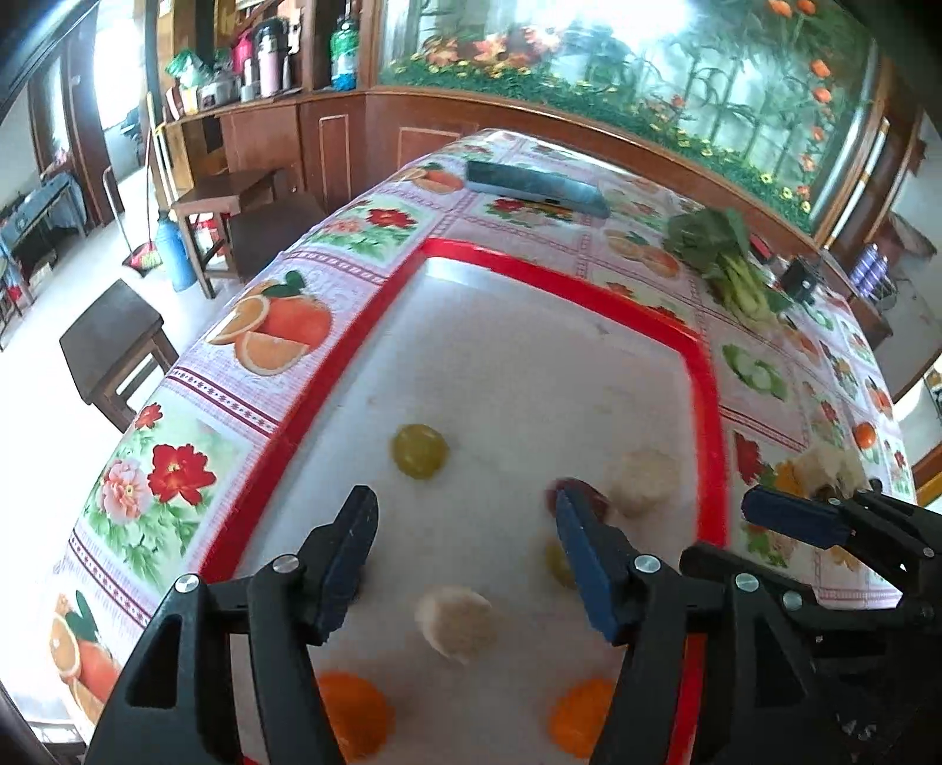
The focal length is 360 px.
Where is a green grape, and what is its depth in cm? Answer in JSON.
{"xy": [420, 450], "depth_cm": 14.9}
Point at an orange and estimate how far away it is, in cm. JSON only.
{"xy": [263, 354], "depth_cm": 17.9}
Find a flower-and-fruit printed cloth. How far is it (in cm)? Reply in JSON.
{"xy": [770, 405], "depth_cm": 22.5}
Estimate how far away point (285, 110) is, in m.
0.826
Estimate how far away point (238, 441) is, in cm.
15.2
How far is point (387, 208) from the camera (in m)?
0.280
